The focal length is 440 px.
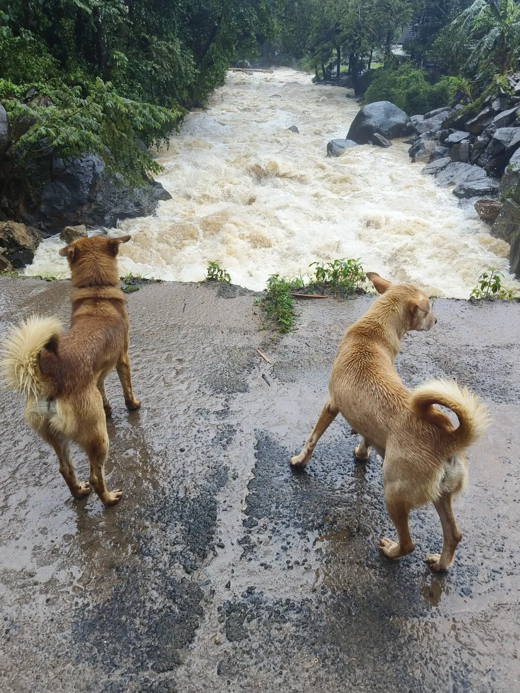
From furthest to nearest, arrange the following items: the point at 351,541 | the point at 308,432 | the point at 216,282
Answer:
the point at 216,282, the point at 308,432, the point at 351,541

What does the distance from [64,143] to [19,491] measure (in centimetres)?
773

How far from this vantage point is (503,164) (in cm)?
1348

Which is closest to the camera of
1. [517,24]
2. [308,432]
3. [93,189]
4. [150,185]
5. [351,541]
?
[351,541]

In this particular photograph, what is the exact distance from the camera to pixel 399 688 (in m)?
2.30

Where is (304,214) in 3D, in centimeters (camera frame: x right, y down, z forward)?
(114, -334, 1123)

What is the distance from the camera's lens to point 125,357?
12.6 ft

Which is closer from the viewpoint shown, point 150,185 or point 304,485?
point 304,485

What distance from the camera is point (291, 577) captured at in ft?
9.21

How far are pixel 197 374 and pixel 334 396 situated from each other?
6.35 feet

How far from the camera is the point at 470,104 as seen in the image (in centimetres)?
1669

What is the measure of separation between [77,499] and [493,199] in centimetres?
1228

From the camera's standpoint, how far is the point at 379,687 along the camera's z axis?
7.55ft

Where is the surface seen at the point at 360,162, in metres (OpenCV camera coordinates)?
(3.51, -6.48, 15.56)

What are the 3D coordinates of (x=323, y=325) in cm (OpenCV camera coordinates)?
(81, -27, 566)

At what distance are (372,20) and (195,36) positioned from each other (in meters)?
11.3

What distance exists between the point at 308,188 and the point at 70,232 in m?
6.97

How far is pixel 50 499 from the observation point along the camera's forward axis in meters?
3.23

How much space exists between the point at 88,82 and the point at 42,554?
12261 millimetres

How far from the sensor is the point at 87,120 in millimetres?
8991

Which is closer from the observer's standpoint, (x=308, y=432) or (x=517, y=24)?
(x=308, y=432)

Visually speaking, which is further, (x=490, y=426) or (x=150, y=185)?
(x=150, y=185)

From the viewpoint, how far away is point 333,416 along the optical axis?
3.34 meters
